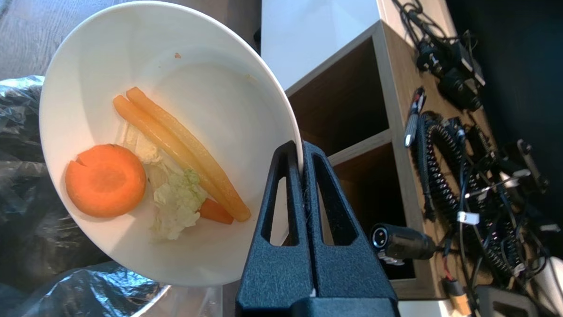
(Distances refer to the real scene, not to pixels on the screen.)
Distance (pixel <442, 174>, pixel <174, 107>) ... 0.300 meters
pixel <227, 214> camera range ... 0.158 meters
sensor-to-pixel <442, 174> distance ... 0.338 meters
depth of pixel <174, 107> ... 0.157 meters
depth of pixel <480, 158> ... 0.442 meters
